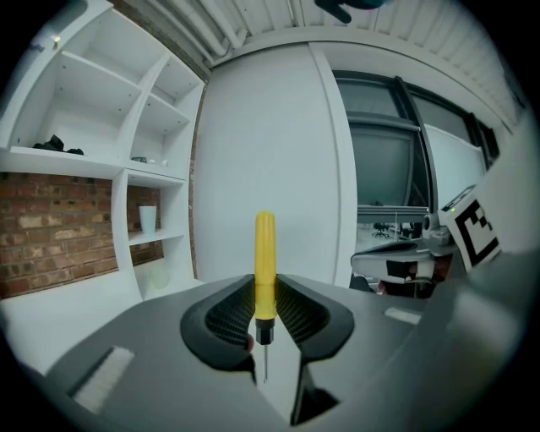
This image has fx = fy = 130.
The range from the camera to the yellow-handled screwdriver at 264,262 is 11.3 cm.
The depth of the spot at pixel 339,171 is 66.3 cm.
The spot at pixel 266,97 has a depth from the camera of 74.8 cm.
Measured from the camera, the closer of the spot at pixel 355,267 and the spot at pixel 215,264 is the spot at pixel 355,267.
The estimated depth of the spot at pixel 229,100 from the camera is 82.7 cm.
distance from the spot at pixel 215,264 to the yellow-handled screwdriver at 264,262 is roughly 98.0 cm
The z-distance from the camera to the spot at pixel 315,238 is 72.7 cm.
